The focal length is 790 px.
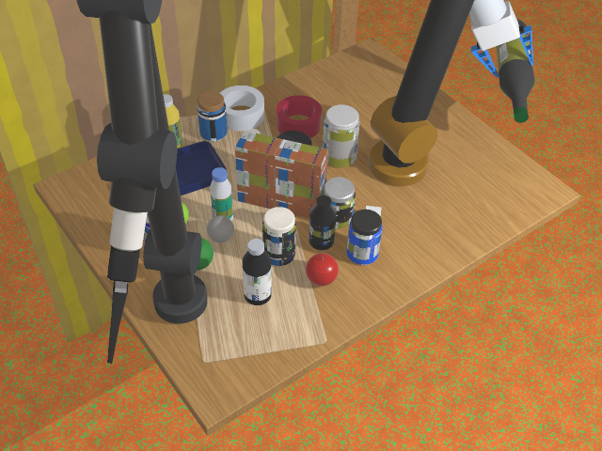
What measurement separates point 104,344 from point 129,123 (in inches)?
63.28

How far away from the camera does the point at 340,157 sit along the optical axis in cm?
177.4

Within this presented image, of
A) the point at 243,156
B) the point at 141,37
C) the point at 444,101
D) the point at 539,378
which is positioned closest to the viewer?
the point at 141,37

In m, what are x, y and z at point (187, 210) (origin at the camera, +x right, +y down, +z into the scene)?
(-0.238, -0.031, 1.653)

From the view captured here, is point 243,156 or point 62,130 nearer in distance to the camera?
point 243,156

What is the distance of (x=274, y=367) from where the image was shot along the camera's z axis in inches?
57.09

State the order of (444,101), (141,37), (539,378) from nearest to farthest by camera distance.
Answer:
1. (141,37)
2. (444,101)
3. (539,378)

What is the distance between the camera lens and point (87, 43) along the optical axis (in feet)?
6.024

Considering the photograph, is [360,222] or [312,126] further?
[312,126]

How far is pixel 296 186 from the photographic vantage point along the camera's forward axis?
163.6cm

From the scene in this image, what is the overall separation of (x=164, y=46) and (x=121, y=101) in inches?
40.16

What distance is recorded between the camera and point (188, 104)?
7.073 ft

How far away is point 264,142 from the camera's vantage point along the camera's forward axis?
1.616 meters

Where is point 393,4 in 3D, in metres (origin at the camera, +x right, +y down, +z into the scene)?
(0.447, -1.069, 3.804)

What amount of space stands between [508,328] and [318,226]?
1.210 metres

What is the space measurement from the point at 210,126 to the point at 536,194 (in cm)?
75.3

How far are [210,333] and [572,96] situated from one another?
2.413 m

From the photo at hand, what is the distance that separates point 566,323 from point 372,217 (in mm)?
1295

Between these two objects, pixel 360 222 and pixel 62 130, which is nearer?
pixel 360 222

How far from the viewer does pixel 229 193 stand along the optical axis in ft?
5.305

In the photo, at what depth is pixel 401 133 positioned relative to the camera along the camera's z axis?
1.666 m

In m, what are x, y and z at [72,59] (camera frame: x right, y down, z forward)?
(-0.532, -0.387, 1.839)

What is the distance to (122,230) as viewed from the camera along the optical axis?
107.0cm
